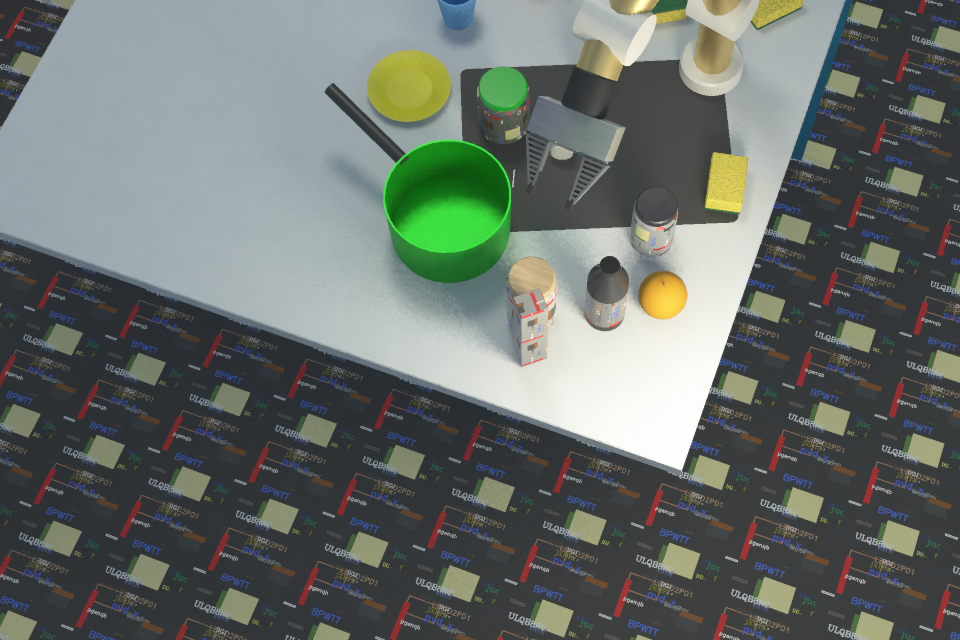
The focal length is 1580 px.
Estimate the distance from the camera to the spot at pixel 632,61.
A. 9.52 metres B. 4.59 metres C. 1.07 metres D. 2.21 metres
D
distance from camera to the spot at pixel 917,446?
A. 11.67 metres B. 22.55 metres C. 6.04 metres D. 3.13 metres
D
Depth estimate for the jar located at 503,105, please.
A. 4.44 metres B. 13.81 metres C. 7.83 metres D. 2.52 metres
D
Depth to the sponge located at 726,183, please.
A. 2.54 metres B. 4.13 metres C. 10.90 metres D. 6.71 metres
A
